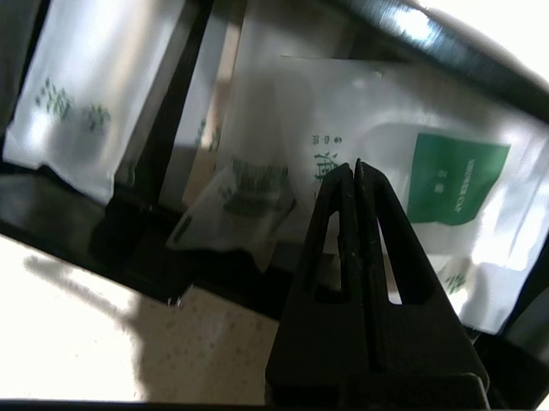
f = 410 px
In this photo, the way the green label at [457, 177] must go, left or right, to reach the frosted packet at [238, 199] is left.
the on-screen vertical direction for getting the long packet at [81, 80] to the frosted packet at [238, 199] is down
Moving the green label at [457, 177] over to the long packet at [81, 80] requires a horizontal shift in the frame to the left.
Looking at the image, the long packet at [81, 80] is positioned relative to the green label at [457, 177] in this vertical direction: up.
